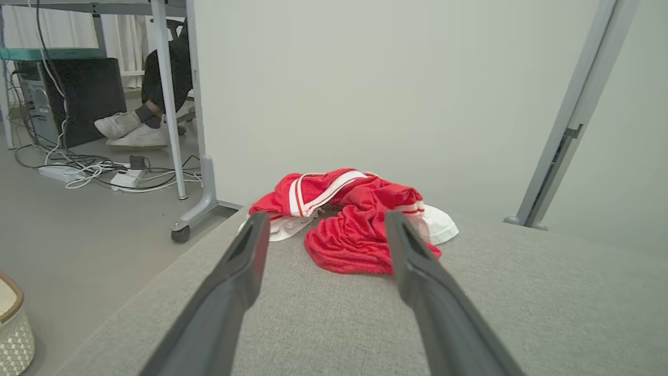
Ranking the point at (67, 199) and the point at (387, 0) by depth, the farther comes out as the point at (67, 199).
Ranking the point at (319, 6) and the point at (462, 318) by depth, the farther comes out as the point at (319, 6).
Ranking the point at (441, 290) and the point at (28, 365) by depth, the farther comes out as the point at (28, 365).
The actual distance between the point at (387, 0) and the point at (67, 199) is close to one hundred thirty-two centimetres.
The distance separating the point at (319, 6) and the point at (569, 0) is roughly fifty-four centimetres.
